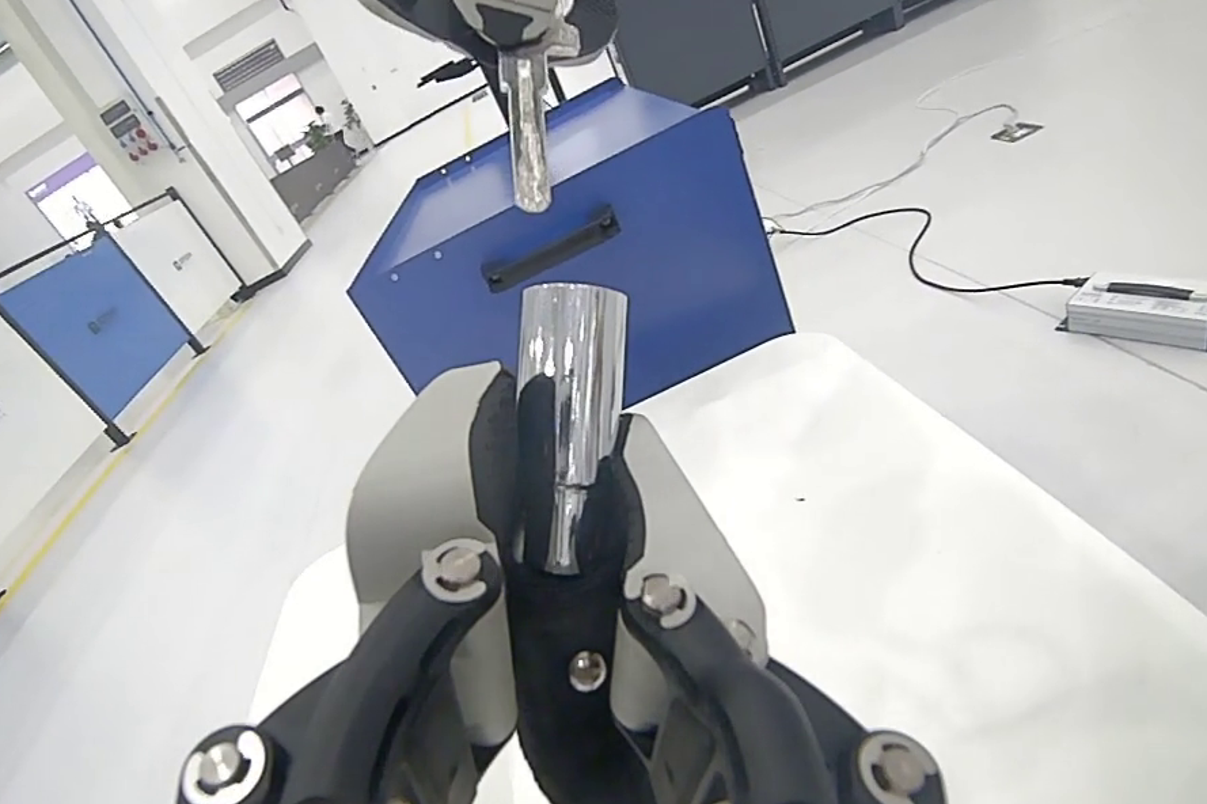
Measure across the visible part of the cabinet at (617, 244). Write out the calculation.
Actual span ≈ 40.3 cm
Endpoints: (386, 350), (751, 183)
Apparent span = √((751 - 386)² + (350 - 183)²) = 401 px
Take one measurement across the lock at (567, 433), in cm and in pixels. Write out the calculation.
Actual span ≈ 4.1 cm
Endpoints: (564, 519), (575, 284)
Apparent span = √((575 - 564)² + (519 - 284)²) = 235 px
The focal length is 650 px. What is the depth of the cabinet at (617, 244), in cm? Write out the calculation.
Distance from the camera = focal length × actual span / apparent span = 650 × 40.3 / 401 = 65.3 cm
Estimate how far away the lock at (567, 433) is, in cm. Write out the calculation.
Distance from the camera = focal length × actual span / apparent span = 650 × 4.1 / 235 = 11.3 cm
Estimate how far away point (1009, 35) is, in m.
2.926
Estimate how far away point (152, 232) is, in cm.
516.7
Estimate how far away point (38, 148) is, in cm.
516.8
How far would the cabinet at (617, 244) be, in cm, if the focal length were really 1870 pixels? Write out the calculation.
Distance from the camera = focal length × actual span / apparent span = 1870 × 40.3 / 401 = 187.9 cm
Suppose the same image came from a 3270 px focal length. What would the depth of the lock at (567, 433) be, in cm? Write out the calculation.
Distance from the camera = focal length × actual span / apparent span = 3270 × 4.1 / 235 = 57.1 cm
